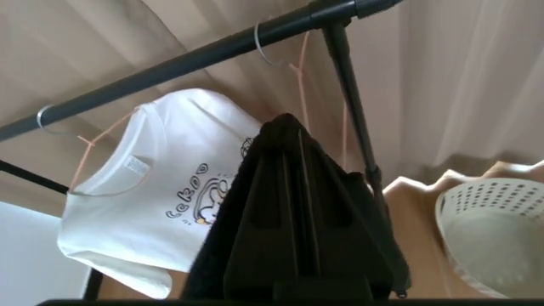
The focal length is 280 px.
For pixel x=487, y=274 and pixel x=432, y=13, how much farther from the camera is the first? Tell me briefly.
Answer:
49.1 centimetres.
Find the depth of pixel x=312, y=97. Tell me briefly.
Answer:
Roughly 76.8 centimetres.
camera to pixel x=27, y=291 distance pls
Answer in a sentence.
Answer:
It's 136.7 centimetres away.
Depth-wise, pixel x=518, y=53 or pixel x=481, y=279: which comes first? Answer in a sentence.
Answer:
The closer one is pixel x=518, y=53.
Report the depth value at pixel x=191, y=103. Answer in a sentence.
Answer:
The depth is 57.0 centimetres.
